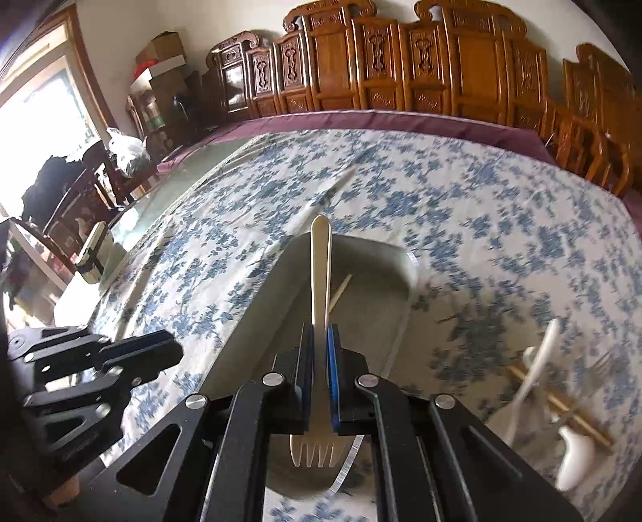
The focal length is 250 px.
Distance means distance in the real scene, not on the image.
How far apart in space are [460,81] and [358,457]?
4.107 ft

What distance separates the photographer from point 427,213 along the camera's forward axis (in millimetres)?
301

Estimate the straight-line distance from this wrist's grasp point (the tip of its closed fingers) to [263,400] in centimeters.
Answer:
6.3

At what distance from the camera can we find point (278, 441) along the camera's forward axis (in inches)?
6.70

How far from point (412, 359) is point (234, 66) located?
1807 mm

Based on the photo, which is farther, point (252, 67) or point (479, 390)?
point (252, 67)

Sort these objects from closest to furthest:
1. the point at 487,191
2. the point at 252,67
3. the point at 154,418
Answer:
the point at 154,418 < the point at 487,191 < the point at 252,67

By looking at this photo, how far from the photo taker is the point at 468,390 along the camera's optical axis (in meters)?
0.163

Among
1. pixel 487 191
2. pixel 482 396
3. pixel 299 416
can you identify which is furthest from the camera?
pixel 487 191

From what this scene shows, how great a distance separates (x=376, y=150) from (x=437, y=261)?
0.296m

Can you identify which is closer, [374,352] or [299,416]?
[299,416]

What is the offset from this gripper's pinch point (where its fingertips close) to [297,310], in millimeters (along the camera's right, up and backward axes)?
(-24, -4, -120)

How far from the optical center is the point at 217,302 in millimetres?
280

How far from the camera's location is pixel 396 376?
18.8cm

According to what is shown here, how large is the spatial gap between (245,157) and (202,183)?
12.6 cm

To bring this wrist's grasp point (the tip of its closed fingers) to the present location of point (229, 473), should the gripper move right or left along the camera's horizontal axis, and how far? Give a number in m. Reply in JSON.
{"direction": "left", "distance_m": 0.022}

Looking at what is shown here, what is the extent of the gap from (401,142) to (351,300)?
0.392 m

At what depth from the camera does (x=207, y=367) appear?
227 millimetres

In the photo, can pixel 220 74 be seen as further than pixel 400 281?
Yes

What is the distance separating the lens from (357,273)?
0.823 ft

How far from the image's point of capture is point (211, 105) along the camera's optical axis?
1402 mm

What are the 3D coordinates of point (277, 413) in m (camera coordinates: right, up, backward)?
(-0.014, -0.045, -0.069)

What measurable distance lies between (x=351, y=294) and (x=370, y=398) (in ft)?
0.569

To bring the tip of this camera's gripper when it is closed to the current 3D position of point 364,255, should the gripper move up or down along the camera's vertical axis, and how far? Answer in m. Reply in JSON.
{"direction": "up", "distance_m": 0.051}

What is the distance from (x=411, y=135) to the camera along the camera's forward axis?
465 mm

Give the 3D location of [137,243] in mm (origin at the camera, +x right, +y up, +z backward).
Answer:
(-398, 61, -432)

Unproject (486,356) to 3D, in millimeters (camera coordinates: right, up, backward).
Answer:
(150, -77, -175)
